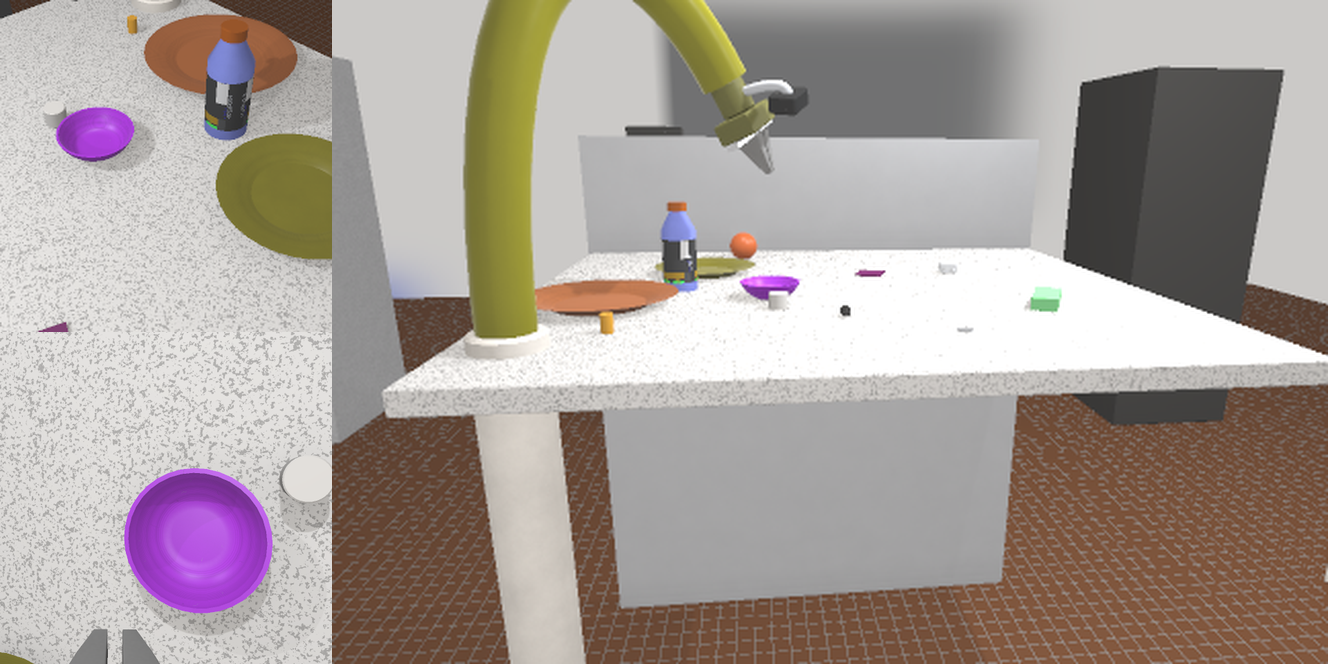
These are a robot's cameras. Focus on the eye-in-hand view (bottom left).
the cylinder horizontal side vs hand ... Right
lateral correction for the bowl near (197, 540) ... Right
